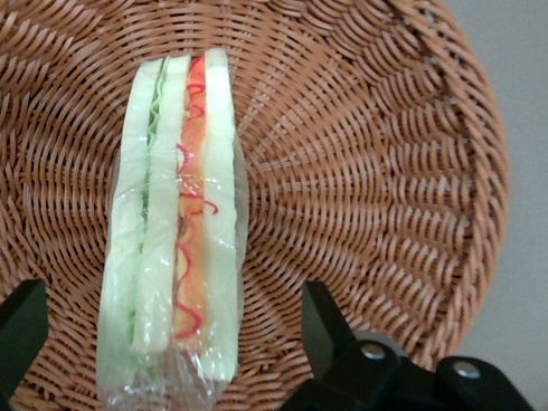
Question: In the gripper's frame, where vertically is the small triangular white-bread sandwich near (173,244) compared with the gripper's line of pointing? A rough figure will do.
Answer: up by 19 millimeters

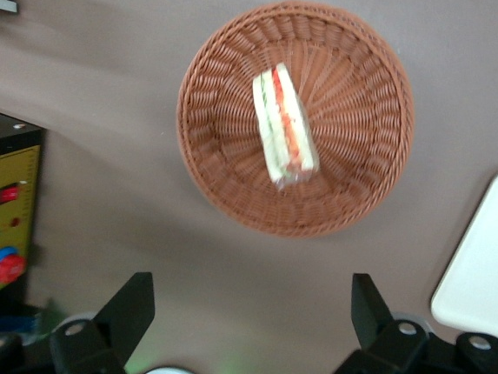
Question: In the gripper's frame, where vertically is the basket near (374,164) compared with the gripper's line of pointing? A rough figure will do.
Answer: up by 11 millimeters

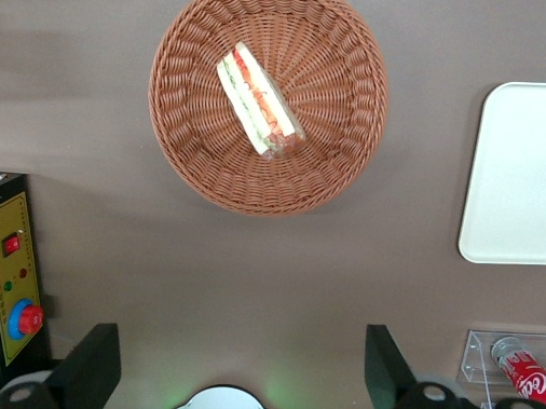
Question: In the gripper's frame, where vertically is the basket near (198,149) compared with the gripper's line of pointing? A rough figure will do.
Answer: up by 48 millimeters

